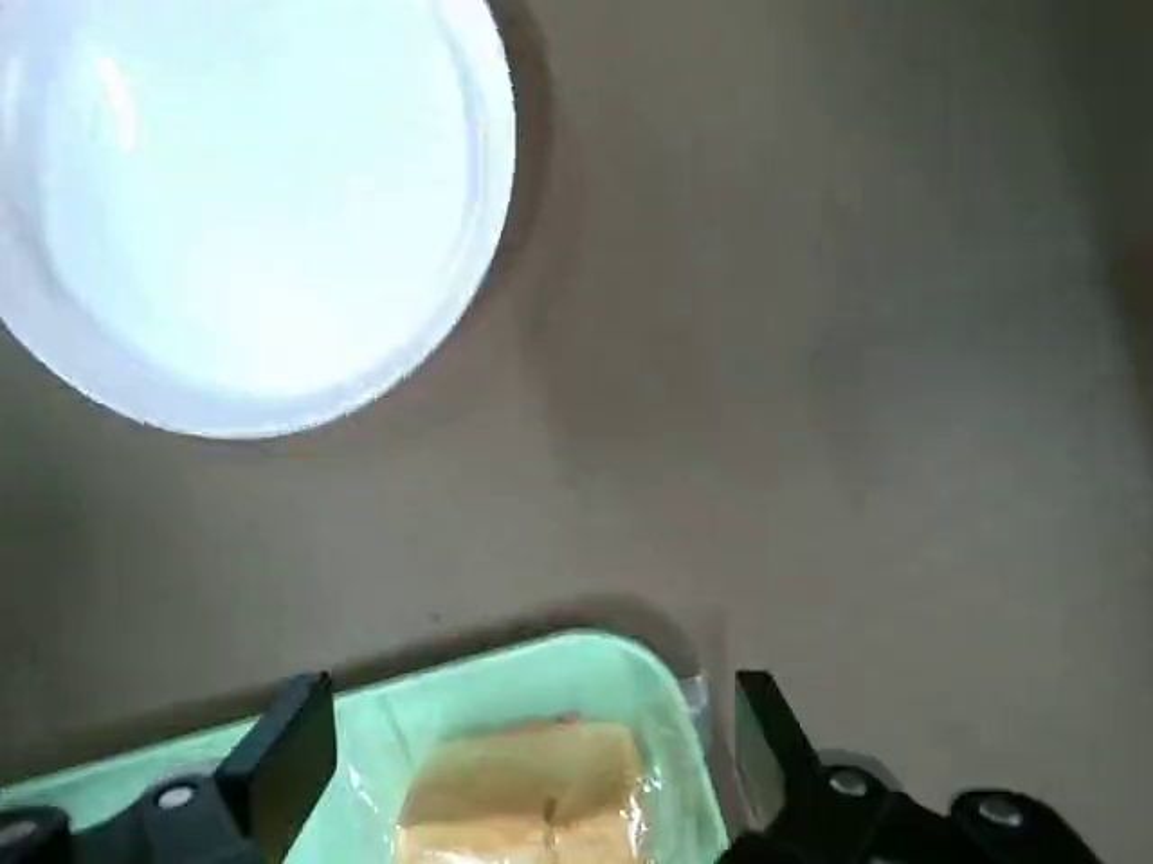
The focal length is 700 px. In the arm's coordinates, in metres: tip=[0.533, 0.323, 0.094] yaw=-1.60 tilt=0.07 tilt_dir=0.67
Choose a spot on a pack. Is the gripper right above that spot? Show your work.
Pack: pixel (523, 791)
Spot straight below the gripper: (565, 578)
Error right in the picture ≈ -0.012 m
Error up in the picture ≈ -0.060 m
Picture right, in the arm's axes = (cos(yaw), sin(yaw)) = (cos(-1.60), sin(-1.60)) = (-0.029, -1.000)
Picture up, in the arm's axes = (-sin(yaw), cos(yaw)) = (1.000, -0.029)
Move = error right · picture right + error up · picture up = -0.012 · (-0.029, -1.000) + (-0.060) · (1.000, -0.029) = (-0.060, 0.014) m
Goal = tip + move = (0.533, 0.323) + (-0.060, 0.014) = (0.473, 0.337) m
Distance to move = √((-0.060)² + 0.014²) = 0.062 m
Lined up (within 0.02 m)? 0.062 ≥ 0.02, so no
